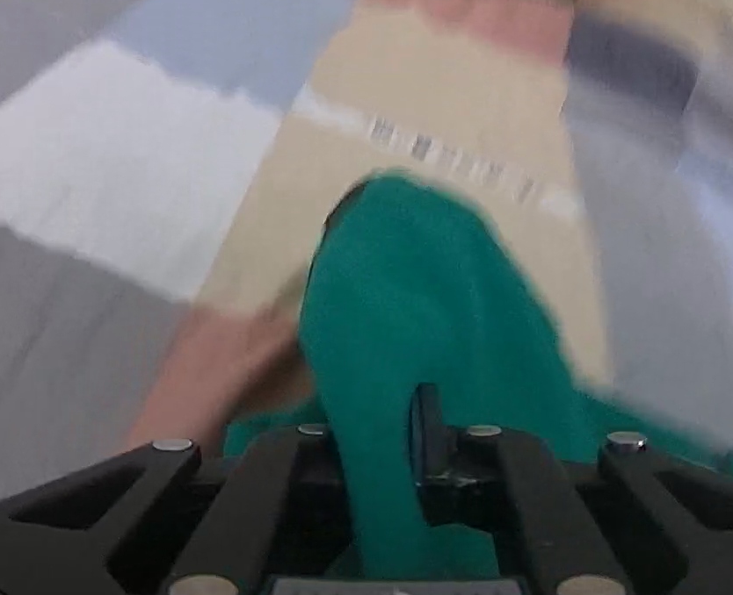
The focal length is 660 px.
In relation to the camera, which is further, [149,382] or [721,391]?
[721,391]

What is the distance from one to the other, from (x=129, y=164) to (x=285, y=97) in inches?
5.87

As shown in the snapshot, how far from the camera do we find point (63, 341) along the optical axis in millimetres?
257

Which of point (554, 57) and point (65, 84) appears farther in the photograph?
point (554, 57)

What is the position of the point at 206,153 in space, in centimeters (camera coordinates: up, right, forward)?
(8.5, -9.7, 38.0)

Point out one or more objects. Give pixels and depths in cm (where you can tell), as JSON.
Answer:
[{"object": "patchwork cover", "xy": [66, 151], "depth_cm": 33.3}, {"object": "green garment", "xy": [425, 291]}]

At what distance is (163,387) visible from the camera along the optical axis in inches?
10.35

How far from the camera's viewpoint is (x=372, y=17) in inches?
23.55

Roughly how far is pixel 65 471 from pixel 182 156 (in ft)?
0.691

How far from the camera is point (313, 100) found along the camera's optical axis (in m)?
0.468

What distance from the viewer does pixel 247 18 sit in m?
0.516

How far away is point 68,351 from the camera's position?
25.5cm

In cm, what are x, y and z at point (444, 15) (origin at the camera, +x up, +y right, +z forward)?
(30.3, 8.2, 65.7)

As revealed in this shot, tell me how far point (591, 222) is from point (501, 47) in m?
0.259

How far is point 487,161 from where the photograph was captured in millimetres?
505

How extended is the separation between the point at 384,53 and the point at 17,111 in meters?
0.334

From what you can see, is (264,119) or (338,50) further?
(338,50)

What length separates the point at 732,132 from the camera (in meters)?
0.697
